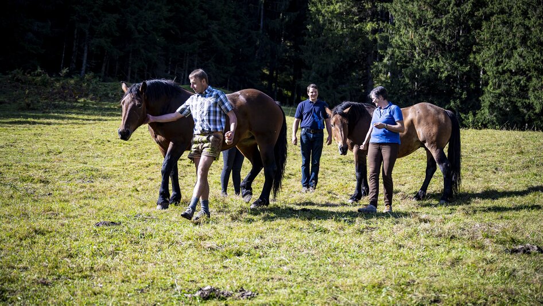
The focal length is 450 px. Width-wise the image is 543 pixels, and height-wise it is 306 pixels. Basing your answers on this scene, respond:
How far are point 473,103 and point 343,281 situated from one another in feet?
77.1

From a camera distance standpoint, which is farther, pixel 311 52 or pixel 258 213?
pixel 311 52

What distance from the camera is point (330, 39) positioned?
1367 inches

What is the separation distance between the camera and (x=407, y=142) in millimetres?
9594

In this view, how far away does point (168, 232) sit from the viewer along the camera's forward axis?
5820 mm

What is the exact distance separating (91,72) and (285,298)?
2770cm

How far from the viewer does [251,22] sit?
142ft

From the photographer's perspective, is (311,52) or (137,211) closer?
(137,211)

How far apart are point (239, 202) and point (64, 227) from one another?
3017mm

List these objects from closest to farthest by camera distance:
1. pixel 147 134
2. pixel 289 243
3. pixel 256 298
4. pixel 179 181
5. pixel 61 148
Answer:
1. pixel 256 298
2. pixel 289 243
3. pixel 179 181
4. pixel 61 148
5. pixel 147 134

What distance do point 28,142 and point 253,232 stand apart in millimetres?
10585

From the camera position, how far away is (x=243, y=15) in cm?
4362

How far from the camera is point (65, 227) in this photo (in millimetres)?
6023

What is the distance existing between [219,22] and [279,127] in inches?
1300

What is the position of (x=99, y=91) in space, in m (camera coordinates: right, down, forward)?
(-9.63, -3.41, 25.33)

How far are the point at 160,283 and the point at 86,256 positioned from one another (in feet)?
4.03

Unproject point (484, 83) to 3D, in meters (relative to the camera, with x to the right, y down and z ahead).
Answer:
(11.48, -3.72, 24.41)

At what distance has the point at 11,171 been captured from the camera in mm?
10070

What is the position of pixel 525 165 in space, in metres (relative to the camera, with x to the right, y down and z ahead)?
(6.84, 0.33, 12.22)

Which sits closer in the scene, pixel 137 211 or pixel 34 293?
pixel 34 293

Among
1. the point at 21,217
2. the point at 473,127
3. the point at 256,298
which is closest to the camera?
the point at 256,298

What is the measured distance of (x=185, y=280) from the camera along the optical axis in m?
4.27

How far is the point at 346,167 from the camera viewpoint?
42.2 feet
